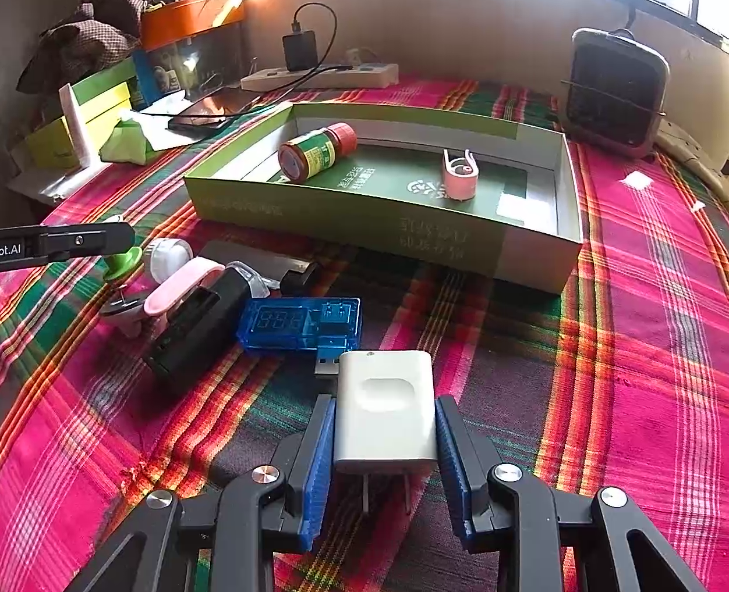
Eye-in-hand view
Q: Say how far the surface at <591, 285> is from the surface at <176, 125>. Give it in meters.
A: roughly 0.444 meters
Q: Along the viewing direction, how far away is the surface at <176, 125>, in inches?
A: roughly 13.9 inches
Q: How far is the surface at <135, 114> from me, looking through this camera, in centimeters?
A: roughly 31.6 centimeters
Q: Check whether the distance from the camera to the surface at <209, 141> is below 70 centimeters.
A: yes
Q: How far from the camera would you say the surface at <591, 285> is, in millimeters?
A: roughly 169 millimeters
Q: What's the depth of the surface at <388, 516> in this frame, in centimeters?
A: roughly 10.5 centimeters
